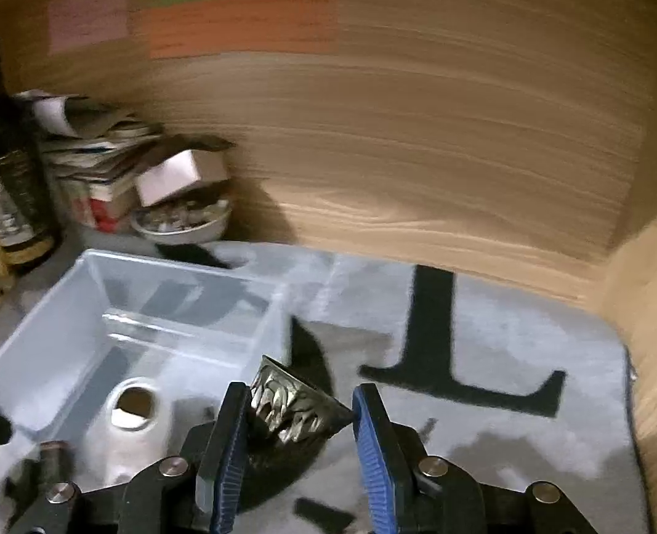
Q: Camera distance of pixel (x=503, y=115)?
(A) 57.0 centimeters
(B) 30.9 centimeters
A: B
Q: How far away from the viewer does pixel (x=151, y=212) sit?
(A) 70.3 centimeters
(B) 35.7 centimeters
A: B
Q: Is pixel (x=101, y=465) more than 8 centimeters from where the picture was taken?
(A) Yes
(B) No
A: A
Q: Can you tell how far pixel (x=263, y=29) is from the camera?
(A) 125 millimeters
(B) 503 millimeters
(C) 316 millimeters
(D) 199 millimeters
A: C
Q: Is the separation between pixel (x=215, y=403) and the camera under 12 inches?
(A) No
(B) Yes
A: B
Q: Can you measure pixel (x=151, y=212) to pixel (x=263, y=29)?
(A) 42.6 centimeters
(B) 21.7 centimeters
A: B
